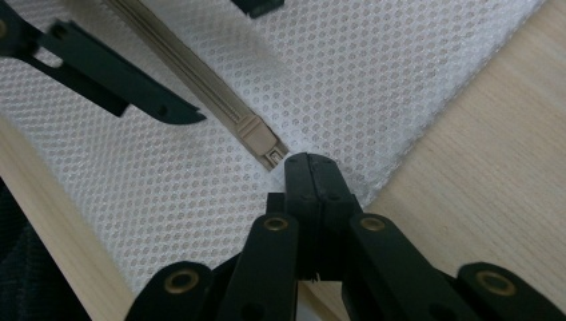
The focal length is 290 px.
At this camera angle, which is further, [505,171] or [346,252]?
[505,171]

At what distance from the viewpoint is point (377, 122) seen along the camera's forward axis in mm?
112

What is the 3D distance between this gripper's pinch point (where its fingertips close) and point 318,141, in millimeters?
15

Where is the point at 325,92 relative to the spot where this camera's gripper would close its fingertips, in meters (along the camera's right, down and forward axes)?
(0.008, -0.034, 0.004)

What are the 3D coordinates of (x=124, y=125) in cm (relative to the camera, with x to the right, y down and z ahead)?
(-7.2, -1.6, 13.2)

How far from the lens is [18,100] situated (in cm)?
14.6

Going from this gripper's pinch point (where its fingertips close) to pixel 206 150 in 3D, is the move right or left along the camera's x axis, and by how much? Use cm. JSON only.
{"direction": "left", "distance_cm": 4.1}

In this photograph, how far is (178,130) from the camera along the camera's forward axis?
0.412ft

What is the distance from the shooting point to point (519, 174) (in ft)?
0.34

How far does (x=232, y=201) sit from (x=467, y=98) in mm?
99

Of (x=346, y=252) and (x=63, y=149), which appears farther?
(x=63, y=149)

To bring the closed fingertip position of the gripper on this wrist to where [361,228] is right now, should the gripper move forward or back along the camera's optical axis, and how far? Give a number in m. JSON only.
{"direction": "back", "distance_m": 0.050}

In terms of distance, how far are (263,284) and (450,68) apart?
4.16 inches

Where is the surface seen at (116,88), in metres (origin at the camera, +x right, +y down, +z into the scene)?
(-0.057, -0.024, 0.099)

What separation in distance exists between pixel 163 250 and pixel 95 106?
0.250 ft

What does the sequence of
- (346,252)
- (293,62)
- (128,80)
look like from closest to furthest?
(346,252) → (128,80) → (293,62)

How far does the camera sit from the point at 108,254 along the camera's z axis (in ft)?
0.41

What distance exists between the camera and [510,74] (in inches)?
4.22

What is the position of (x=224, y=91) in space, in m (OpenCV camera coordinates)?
(-0.025, -0.029, 0.124)

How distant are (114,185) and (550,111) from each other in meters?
0.18

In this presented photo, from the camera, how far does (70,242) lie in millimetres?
130

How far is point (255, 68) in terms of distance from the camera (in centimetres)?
12.2

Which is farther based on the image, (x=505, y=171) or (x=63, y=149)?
(x=63, y=149)

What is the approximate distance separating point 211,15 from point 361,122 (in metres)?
0.08

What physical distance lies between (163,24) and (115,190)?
3.12 inches

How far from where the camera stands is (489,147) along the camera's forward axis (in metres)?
0.10

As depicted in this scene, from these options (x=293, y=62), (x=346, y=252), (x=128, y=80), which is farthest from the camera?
(x=293, y=62)
